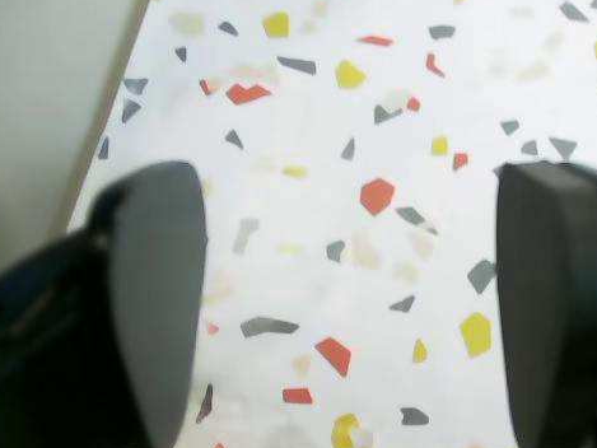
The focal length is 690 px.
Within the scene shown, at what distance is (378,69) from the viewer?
10.67 inches

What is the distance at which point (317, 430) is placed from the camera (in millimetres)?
228

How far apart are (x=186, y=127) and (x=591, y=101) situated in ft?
0.502

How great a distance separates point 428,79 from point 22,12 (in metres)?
0.173

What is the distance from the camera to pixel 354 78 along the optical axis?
0.271 m

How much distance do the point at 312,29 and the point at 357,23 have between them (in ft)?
0.059

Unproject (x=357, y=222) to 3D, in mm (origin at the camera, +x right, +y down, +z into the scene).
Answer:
(22, -1, 251)

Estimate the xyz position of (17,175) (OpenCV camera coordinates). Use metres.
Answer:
(-0.108, -0.019, 0.280)

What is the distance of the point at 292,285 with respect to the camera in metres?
0.247

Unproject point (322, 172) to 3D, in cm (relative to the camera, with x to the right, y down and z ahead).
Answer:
(1.0, -1.9, 26.0)

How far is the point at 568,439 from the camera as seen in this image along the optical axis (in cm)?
8.8

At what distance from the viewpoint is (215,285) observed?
0.251m

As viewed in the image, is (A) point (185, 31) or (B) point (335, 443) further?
(A) point (185, 31)

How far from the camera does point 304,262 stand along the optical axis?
0.249m

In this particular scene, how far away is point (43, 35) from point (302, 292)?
157 millimetres

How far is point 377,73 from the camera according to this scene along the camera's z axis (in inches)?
10.64

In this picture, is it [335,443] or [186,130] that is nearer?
[335,443]

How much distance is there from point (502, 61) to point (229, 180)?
0.375 ft

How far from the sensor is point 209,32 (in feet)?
0.920

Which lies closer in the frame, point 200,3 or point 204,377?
point 204,377

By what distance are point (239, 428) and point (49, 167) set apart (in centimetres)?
12.7
